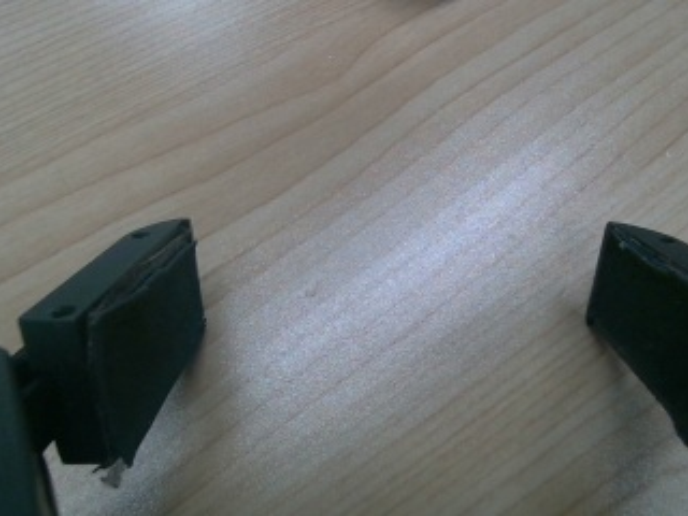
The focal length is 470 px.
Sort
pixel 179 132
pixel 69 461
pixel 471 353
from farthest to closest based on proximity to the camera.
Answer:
pixel 179 132, pixel 471 353, pixel 69 461

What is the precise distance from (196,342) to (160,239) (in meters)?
0.028

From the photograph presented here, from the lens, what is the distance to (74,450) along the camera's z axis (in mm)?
67

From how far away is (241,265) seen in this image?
4.27 inches

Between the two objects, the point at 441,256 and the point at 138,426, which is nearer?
the point at 138,426

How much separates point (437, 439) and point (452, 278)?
0.115 ft

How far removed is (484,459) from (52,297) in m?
0.080

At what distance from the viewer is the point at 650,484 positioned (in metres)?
0.088

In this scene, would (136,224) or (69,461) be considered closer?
(69,461)

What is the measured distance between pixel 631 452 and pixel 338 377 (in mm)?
61

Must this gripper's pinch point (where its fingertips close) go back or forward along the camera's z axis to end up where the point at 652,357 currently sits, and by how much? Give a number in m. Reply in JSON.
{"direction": "back", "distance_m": 0.030}

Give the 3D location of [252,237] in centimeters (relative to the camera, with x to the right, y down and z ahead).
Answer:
(-2.1, -0.5, 11.1)

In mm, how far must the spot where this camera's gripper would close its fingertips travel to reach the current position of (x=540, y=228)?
38

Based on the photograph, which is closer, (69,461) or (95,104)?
(69,461)

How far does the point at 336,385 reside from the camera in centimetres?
9.8

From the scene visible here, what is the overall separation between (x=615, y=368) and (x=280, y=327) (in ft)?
0.240

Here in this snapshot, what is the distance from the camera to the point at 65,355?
6.3 cm

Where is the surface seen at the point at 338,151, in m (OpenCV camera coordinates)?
(-0.001, -0.027, 0.120)

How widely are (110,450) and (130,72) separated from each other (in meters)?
0.105

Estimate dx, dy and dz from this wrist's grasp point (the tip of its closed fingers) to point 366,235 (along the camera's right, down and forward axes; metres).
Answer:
(-0.004, -0.001, 0.004)

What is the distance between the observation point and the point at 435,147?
12.0 cm

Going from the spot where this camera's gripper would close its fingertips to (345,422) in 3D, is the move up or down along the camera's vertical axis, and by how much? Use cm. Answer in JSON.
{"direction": "down", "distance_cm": 3.8}

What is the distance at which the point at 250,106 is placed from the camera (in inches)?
4.98

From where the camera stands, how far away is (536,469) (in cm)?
9.0

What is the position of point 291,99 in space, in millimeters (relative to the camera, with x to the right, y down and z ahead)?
(-14, -43, 127)

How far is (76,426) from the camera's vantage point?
0.066 metres

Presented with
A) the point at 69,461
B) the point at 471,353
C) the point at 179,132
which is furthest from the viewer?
the point at 179,132
